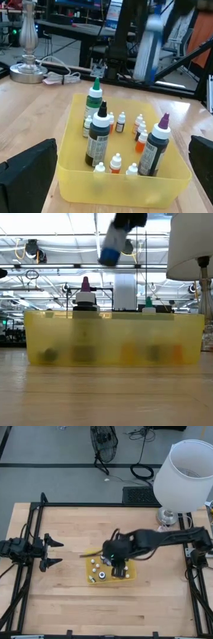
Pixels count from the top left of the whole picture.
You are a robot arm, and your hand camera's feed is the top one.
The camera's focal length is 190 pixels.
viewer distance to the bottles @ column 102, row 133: 300 mm
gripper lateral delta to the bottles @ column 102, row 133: left: 13 mm
